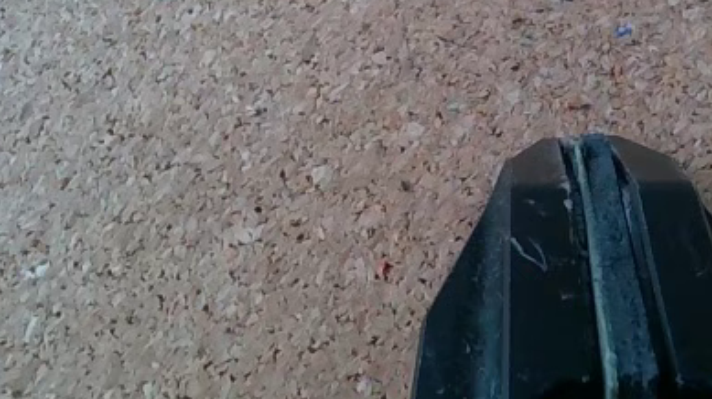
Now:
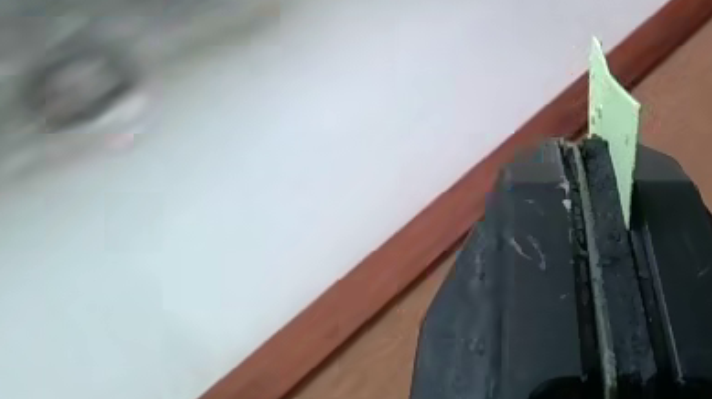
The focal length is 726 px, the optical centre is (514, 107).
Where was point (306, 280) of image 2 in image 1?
out of view
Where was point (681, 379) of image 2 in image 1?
on the gripper
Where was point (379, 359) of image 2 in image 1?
out of view
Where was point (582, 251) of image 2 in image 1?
on the gripper
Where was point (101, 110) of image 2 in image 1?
out of view
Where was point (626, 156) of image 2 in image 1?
moved
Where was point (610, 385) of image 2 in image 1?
on the gripper
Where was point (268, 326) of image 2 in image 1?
out of view
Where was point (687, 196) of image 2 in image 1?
on the gripper
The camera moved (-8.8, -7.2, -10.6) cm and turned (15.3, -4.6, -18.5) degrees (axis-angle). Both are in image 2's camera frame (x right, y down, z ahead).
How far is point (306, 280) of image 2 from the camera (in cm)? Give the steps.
Match in image 1: out of view, so can't triangulate
Estimated depth ≈ 22.0 cm
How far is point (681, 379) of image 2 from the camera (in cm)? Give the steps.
Match in image 1: it moves with the camera, so can't triangulate
Estimated depth ≈ 5.7 cm
